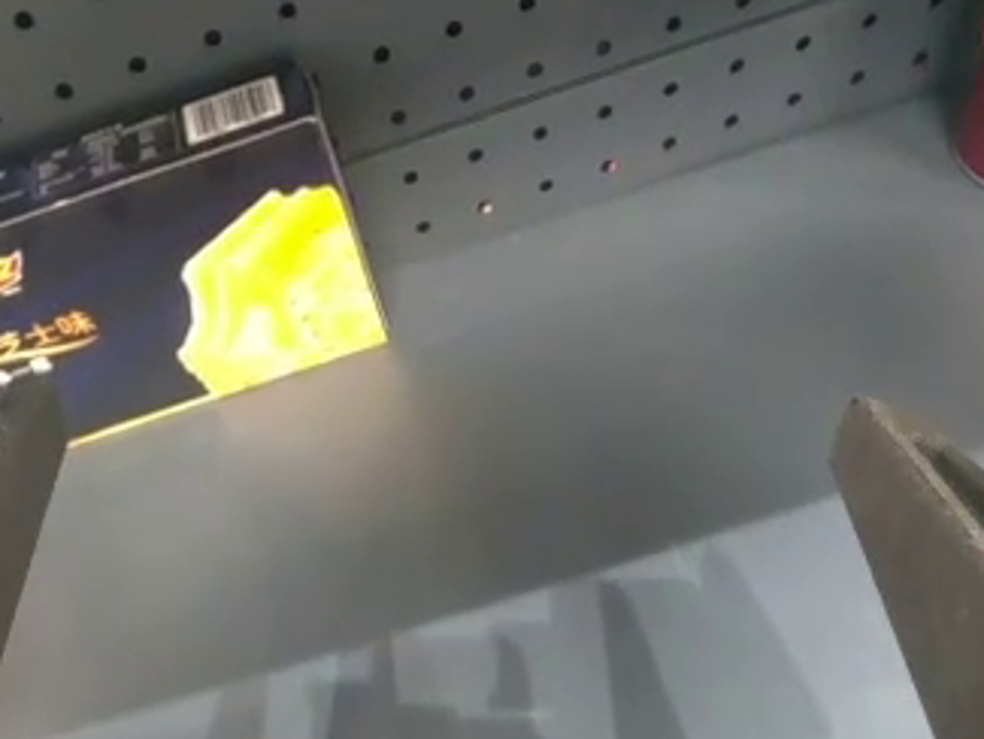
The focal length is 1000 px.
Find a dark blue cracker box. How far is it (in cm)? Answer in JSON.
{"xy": [131, 258], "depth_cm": 31.6}
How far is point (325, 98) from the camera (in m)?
0.33
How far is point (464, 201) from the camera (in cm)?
37.9
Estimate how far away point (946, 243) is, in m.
0.35
